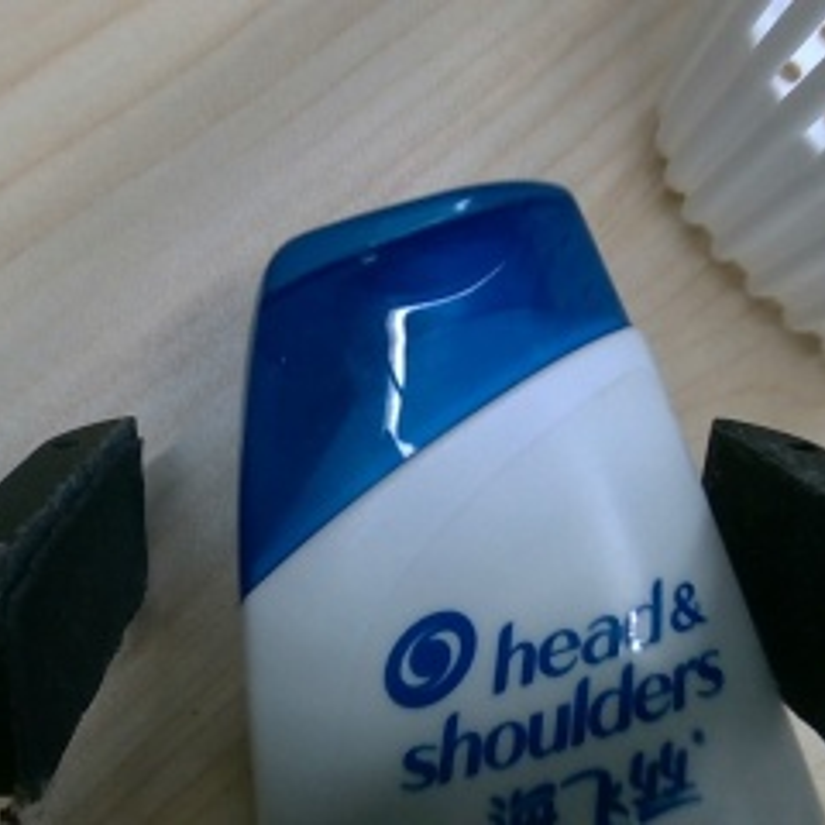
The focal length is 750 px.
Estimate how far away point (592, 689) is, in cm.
7.2
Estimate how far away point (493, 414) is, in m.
0.077
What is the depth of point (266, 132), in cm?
11.9
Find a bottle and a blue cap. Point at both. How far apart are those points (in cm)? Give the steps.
Bottle: at (507, 672), depth: about 7.3 cm
Blue cap: at (427, 300), depth: about 7.9 cm
Offset across the image: about 3.8 cm
Depth offset = 7.9 - 7.3 = 0.6 cm
Straight-line distance = sqrt(offset across the image^2 + depth offset^2) = sqrt(3.8^2 + 0.6^2) = 3.8 cm
